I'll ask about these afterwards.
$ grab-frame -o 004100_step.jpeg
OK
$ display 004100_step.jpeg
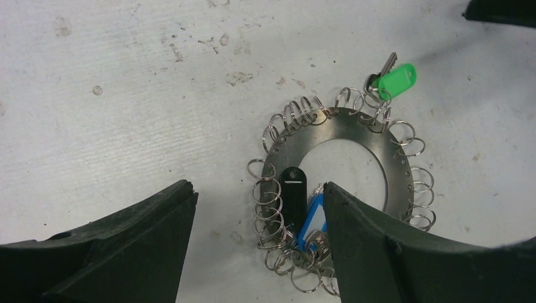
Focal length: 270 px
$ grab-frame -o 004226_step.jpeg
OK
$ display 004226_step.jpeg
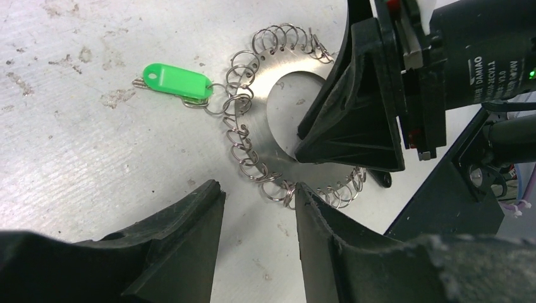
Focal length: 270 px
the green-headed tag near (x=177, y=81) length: 4.8 centimeters
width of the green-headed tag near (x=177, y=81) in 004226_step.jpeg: 1.9 centimeters
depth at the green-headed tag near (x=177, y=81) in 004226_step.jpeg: 19.1 centimeters
